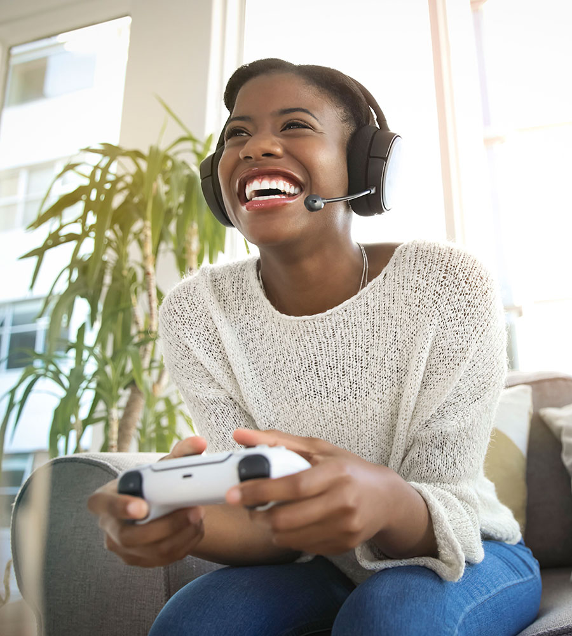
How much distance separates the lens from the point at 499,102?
239 centimetres

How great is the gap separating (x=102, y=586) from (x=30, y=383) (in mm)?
987

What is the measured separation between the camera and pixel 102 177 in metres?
1.86

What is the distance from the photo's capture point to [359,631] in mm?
609

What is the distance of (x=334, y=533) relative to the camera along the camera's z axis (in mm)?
479

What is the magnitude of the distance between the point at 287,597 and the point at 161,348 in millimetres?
453

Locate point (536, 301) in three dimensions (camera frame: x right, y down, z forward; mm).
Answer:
(915, -59, 2256)

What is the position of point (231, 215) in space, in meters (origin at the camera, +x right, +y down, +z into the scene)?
(-0.09, -0.16, 0.99)

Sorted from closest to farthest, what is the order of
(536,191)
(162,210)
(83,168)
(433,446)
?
(433,446), (162,210), (536,191), (83,168)

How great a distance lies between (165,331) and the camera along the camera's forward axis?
1.02 metres

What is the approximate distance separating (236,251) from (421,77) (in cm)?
97

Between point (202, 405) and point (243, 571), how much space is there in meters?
0.27

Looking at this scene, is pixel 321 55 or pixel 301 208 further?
pixel 321 55

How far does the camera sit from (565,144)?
2316 mm

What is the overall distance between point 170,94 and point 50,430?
4.79ft

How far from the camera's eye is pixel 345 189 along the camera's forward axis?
3.08 ft

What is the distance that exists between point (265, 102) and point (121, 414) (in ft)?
5.52

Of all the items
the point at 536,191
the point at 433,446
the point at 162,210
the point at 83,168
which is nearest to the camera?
the point at 433,446

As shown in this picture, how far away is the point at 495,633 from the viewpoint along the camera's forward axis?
72cm

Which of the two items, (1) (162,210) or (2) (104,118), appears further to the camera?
(2) (104,118)

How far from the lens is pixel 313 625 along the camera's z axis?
0.77 metres

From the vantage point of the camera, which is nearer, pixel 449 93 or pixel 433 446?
pixel 433 446

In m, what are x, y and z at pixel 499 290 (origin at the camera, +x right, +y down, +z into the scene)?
(0.31, -0.04, 0.91)
